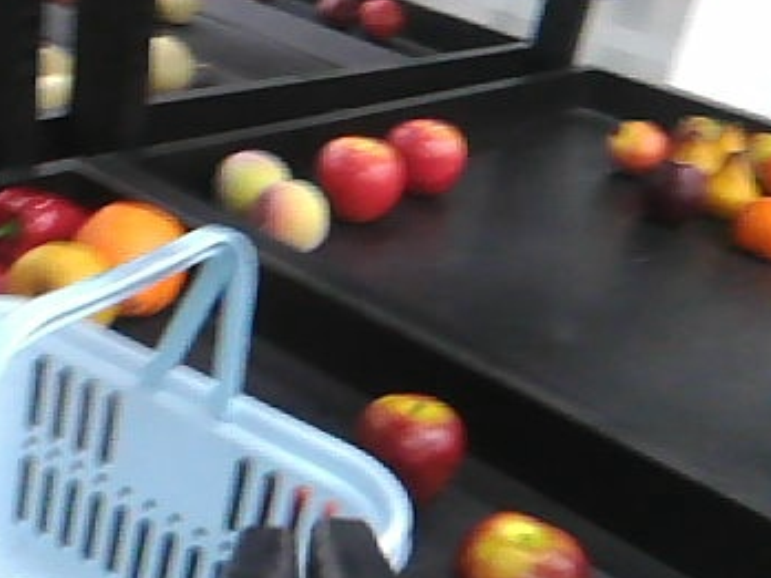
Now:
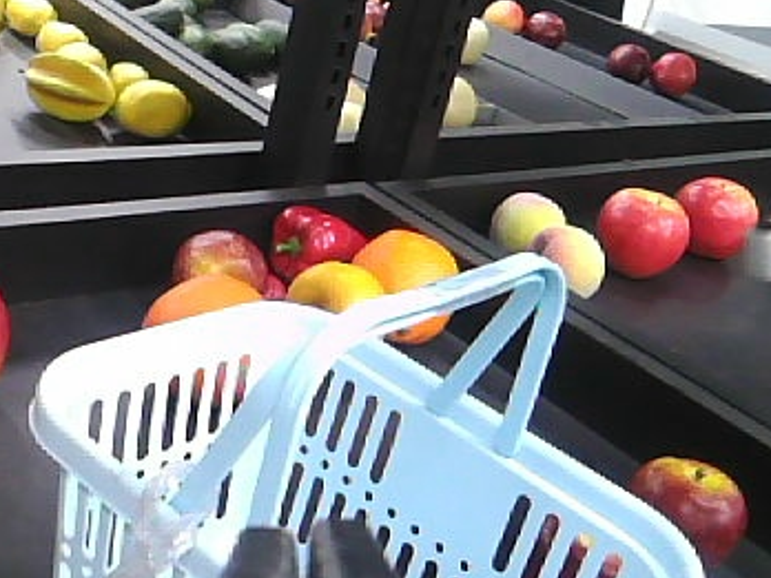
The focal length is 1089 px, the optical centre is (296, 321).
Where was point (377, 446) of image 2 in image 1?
[101, 428]
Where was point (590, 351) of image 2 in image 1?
[315, 301]
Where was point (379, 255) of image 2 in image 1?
[101, 231]
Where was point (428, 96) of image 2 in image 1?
[128, 64]
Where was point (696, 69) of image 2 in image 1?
[402, 13]
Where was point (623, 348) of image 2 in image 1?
[344, 295]
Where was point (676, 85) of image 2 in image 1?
[384, 30]
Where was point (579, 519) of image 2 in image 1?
[296, 472]
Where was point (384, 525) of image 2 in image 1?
[120, 504]
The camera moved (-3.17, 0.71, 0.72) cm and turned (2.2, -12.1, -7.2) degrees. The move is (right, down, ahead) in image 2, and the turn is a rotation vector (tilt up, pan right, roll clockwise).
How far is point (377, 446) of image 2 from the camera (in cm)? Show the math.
Match in image 1: (101, 428)
Lens distortion: small
Without the rotation = (101, 428) rotated by (-2.2, 12.1, 7.2) degrees = (318, 458)
Parallax in x = 318 − 377 = -59 px
Pixels from centre = 318 − 296 = 22 px
Depth = (focal length × move right − pixels from centre × move ahead) ÷ parallax = (1089 × (-3.17) − 22 × 0.72) ÷ (-59) = (-3452.13 − 15.84) ÷ (-59) = -3467.97 ÷ (-59) = 58.8 cm
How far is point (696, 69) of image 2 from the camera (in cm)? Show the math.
Match in image 1: (402, 13)
Lens distortion: small
Without the rotation = (402, 13) rotated by (-2.2, 12.1, 7.2) degrees = (677, 75)
Parallax in x = 677 − 696 = -19 px
Pixels from centre = 677 − 296 = 381 px
Depth = (focal length × move right − pixels from centre × move ahead) ÷ parallax = (1089 × (-3.17) − 381 × 0.72) ÷ (-19) = (-3452.13 − 274.32) ÷ (-19) = -3726.45 ÷ (-19) = 196.1 cm
